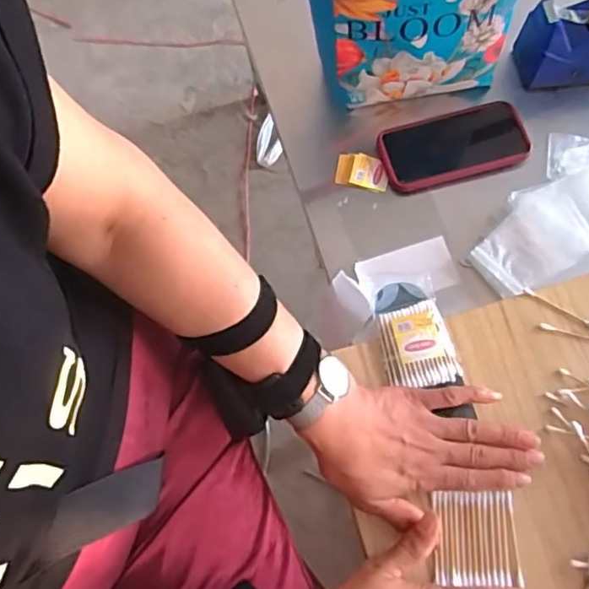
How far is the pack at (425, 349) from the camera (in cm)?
53.0
